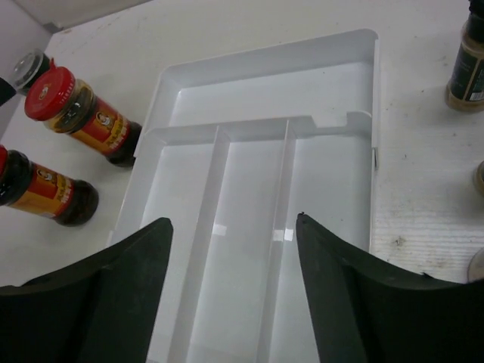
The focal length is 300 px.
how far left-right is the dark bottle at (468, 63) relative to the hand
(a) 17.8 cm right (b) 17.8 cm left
a
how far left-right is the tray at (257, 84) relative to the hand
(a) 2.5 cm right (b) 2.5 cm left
a
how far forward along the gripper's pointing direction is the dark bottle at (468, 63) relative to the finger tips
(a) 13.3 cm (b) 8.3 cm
a
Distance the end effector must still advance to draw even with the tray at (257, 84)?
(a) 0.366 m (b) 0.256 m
b
